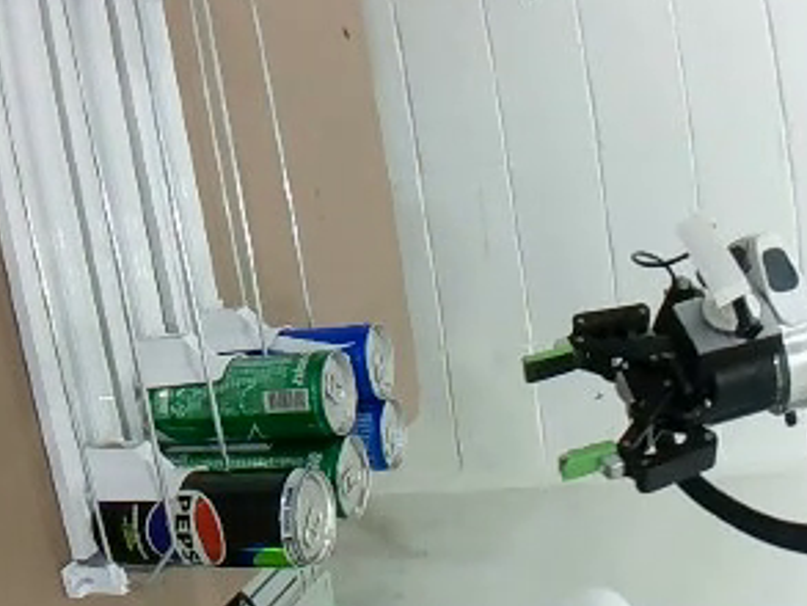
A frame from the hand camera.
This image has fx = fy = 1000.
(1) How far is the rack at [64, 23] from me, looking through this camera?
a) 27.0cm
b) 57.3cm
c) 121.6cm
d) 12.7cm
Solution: b
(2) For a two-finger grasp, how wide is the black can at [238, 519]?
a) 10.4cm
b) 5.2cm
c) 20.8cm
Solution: b
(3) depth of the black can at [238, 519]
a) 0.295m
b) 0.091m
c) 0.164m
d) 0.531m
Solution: d
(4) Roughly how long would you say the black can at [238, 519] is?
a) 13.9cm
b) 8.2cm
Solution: a
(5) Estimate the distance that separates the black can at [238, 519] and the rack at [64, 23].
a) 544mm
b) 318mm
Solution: b
